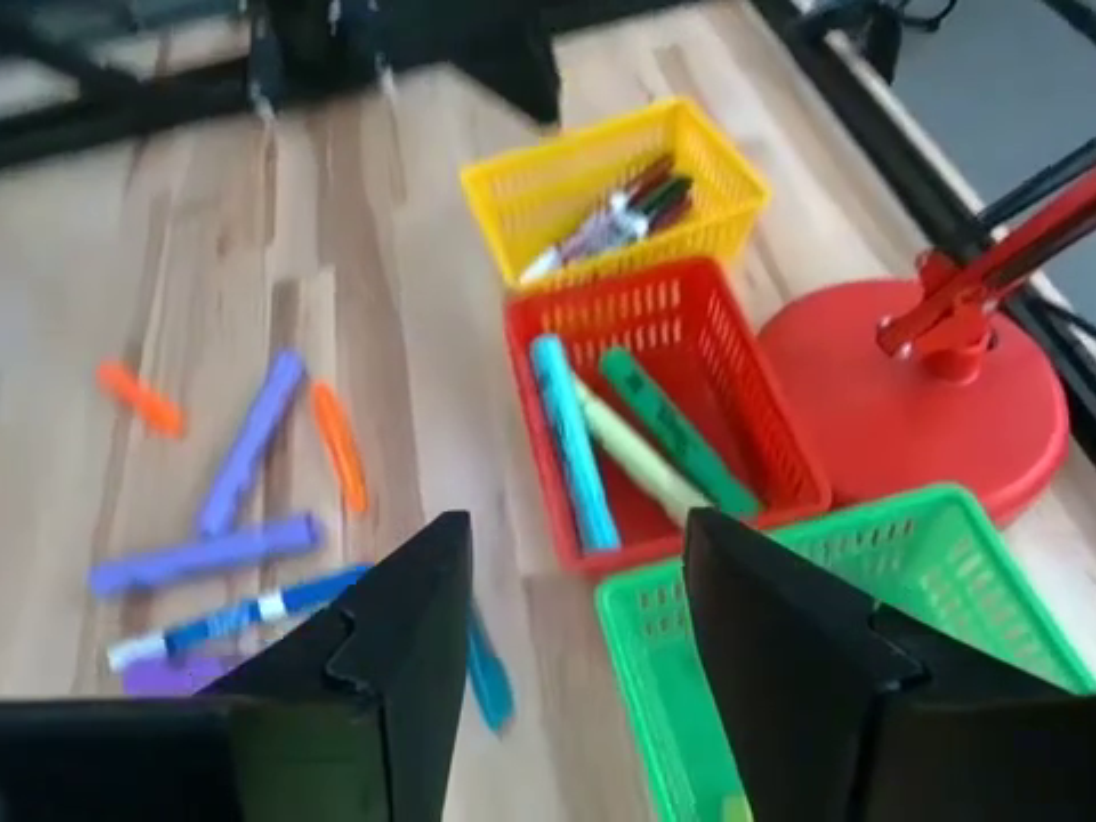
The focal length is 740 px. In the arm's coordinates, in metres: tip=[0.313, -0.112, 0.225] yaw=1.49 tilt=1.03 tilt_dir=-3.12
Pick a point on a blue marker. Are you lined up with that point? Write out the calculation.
Blue marker: pixel (129, 651)
Where the gripper would land if lowered vertically: (642, 816)
Gap right in the image ≈ -0.238 m
Gap up in the image ≈ 0.073 m
Image right, in the arm's axes = (cos(yaw), sin(yaw)) = (cos(1.49), sin(1.49)) = (0.081, 0.997)
Image up, in the arm's axes = (-sin(yaw), cos(yaw)) = (-0.997, 0.081)
Move = gap right × image right + gap up × image up = -0.238 × (0.081, 0.997) + 0.073 × (-0.997, 0.081) = (-0.092, -0.231) m
Target = tip + move = (0.313, -0.112) + (-0.092, -0.231) = (0.221, -0.343) m
Length of the move = √((-0.092)² + (-0.231)²) = 0.249 m
Lined up (within 0.02 m)? 0.249 ≥ 0.02, so no
